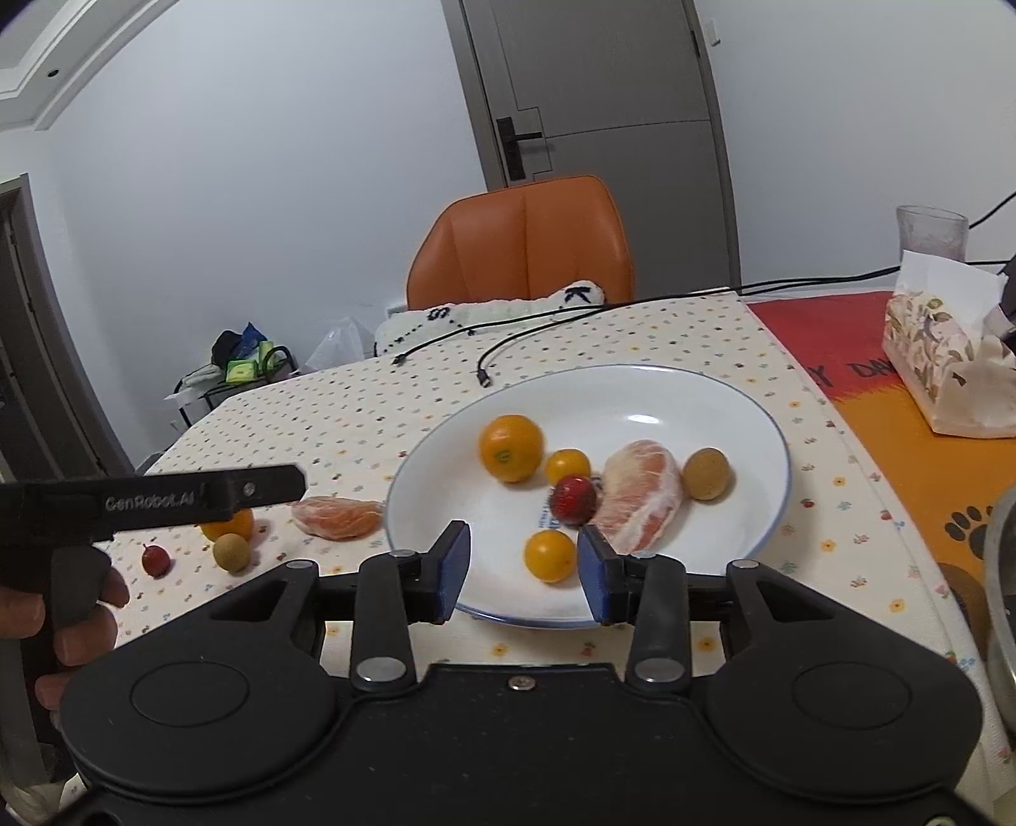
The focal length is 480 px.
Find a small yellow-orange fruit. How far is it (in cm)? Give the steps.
Location: (550, 555)
Endpoints: (549, 529), (549, 584)
Span in pixels = 584 − 529 = 55 px
True span ≈ 2.5 cm
Distance = focal length × true span / span in pixels = 480 × 2.5 / 55 = 21.8 cm
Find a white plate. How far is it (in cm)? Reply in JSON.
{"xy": [731, 407], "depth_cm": 25.5}
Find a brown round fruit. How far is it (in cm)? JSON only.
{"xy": [706, 472], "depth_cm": 22.6}
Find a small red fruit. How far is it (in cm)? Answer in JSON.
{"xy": [155, 559], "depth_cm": 27.4}
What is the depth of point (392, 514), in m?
0.23
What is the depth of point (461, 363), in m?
0.50
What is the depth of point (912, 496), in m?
0.20
